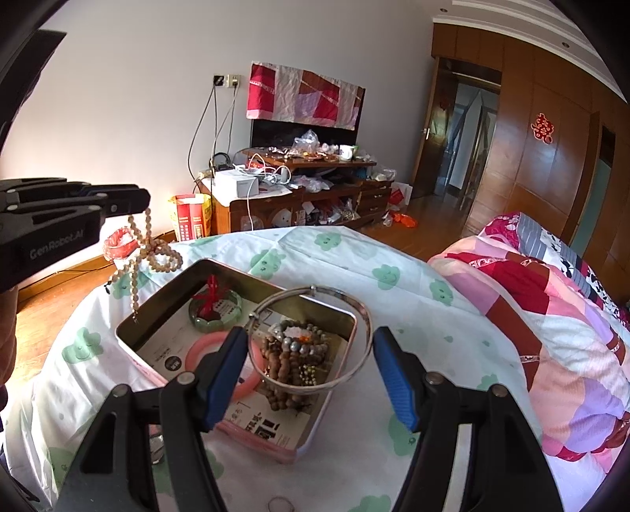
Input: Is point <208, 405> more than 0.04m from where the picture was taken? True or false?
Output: true
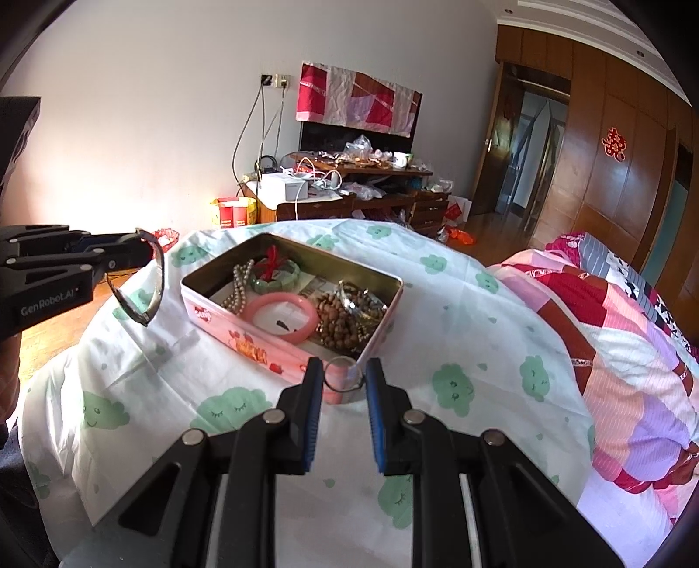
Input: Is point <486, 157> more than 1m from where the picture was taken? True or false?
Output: true
